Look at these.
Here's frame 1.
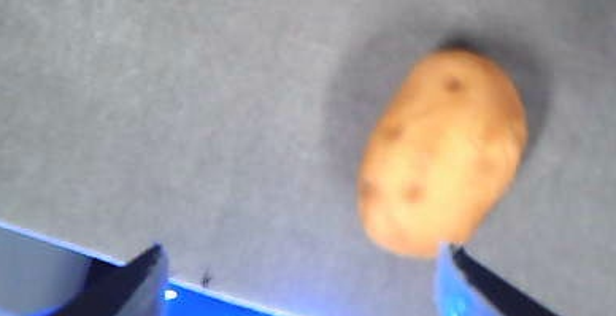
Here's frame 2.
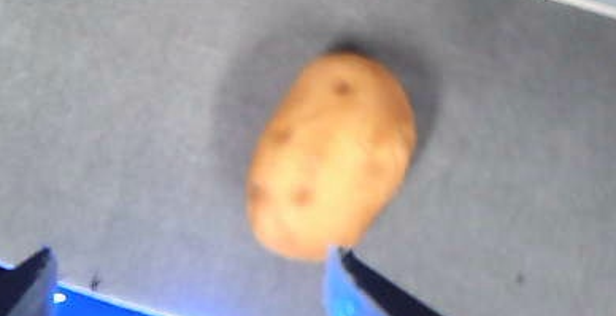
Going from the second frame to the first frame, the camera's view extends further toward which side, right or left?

left

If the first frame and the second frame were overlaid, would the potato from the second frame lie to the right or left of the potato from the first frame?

left

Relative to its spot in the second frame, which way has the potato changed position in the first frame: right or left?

right

